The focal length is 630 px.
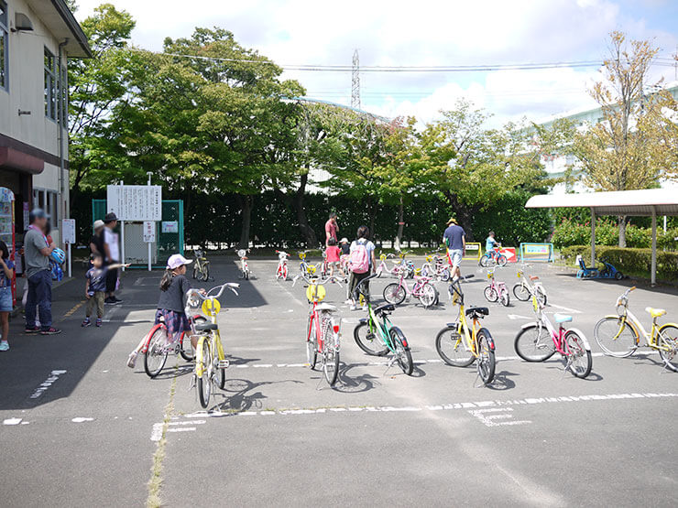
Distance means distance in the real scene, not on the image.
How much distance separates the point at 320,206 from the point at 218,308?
27456 mm

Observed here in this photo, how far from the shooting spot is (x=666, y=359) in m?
8.76

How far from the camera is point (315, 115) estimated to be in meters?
31.4

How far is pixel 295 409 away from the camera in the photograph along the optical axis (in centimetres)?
684

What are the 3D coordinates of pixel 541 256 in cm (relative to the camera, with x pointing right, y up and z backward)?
(885, -12, -2783)

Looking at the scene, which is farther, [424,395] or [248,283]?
[248,283]

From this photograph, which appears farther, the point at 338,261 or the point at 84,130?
the point at 84,130

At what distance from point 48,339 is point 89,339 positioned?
0.65 meters

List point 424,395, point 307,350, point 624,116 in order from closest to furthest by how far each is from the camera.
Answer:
1. point 424,395
2. point 307,350
3. point 624,116

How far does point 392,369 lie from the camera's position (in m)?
8.77

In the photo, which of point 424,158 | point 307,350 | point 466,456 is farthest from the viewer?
point 424,158

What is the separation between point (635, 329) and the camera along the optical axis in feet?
30.8

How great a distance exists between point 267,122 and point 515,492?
26.0 m

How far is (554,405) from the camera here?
7062mm

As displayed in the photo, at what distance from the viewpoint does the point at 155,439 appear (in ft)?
19.2

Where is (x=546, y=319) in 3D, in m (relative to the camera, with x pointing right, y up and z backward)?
(2.86, -0.91, -8.75)

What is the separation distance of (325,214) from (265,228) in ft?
11.6

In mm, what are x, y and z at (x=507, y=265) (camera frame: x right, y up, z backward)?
(6884, -488, -26000)

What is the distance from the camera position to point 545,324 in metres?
8.80

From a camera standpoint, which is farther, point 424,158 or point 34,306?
point 424,158

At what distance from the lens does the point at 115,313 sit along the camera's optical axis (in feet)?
43.8

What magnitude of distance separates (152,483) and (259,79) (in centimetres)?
2683

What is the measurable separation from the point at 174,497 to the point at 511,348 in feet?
22.3
